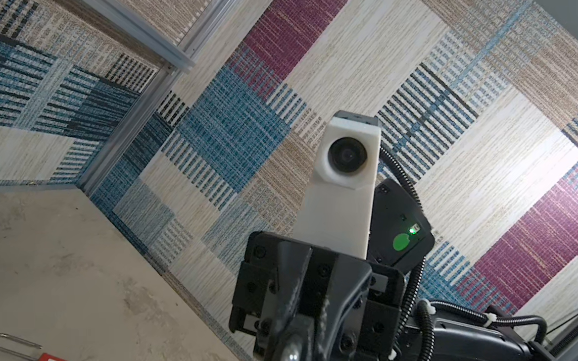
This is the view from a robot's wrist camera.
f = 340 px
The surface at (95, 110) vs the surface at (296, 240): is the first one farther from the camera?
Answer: Yes.
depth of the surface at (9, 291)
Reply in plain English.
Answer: 48.2 cm from the camera.
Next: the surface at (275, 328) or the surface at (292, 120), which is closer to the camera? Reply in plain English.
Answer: It's the surface at (275, 328).
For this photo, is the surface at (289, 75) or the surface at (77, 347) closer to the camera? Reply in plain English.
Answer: Closer: the surface at (77, 347)
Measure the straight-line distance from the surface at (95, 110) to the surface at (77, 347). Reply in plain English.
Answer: Around 45.3 cm.
